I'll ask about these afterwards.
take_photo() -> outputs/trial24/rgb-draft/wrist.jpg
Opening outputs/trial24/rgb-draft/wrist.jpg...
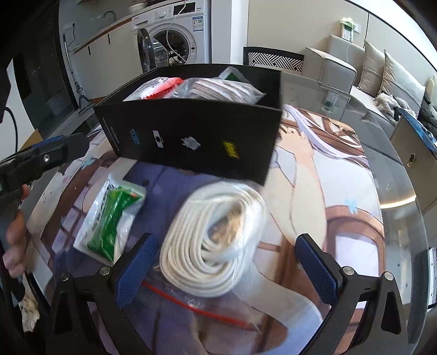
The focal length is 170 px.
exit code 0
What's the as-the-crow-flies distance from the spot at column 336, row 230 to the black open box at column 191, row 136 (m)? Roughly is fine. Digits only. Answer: 0.14
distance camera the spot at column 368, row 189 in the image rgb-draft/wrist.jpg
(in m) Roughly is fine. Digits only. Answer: 0.14
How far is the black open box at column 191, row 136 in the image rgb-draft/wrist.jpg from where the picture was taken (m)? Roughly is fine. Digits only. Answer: 0.12
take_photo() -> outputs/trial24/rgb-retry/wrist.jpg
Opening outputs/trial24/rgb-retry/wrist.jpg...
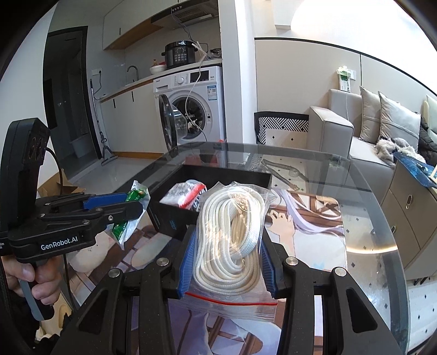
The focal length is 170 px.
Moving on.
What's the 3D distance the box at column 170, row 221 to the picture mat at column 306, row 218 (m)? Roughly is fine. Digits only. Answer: 0.23
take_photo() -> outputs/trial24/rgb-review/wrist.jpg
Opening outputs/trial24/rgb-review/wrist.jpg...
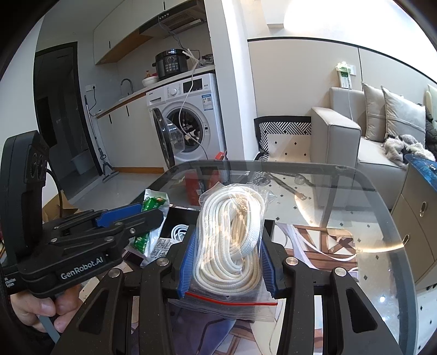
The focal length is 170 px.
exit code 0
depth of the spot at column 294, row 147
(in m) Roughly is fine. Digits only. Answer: 1.49
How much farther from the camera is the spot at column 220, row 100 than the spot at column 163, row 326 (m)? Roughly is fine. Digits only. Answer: 0.98
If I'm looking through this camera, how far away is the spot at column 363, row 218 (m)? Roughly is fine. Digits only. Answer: 0.26
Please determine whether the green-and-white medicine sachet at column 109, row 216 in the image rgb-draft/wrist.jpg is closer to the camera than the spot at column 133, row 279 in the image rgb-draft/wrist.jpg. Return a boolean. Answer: false
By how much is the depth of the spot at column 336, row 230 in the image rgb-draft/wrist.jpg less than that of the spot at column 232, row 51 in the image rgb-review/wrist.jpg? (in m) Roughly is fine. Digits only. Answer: 0.67
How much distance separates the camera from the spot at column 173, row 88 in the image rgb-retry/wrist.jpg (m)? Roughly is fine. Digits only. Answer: 1.08
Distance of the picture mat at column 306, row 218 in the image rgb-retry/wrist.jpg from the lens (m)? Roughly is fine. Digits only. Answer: 0.27
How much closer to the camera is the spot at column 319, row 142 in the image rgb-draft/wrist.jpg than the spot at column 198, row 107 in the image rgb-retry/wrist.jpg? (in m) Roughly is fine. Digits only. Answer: 0.94
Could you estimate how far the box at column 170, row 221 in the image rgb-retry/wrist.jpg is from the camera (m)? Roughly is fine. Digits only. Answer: 0.23
